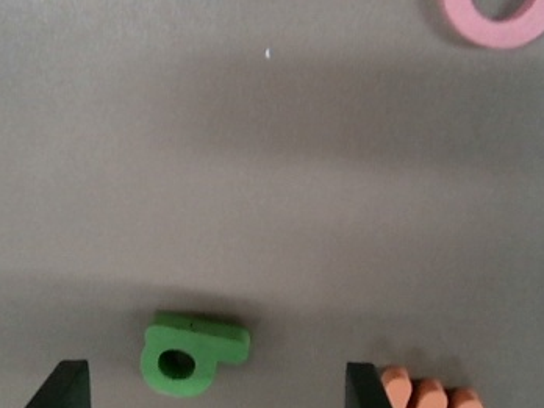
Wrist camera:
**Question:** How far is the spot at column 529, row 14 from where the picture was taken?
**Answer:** 0.161 m.

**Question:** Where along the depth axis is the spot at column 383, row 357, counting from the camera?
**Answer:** 0.198 m.

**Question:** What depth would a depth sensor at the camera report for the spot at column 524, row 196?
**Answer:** 0.183 m.

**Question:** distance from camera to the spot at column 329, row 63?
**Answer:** 0.173 m.

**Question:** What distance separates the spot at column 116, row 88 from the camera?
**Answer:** 0.175 m.

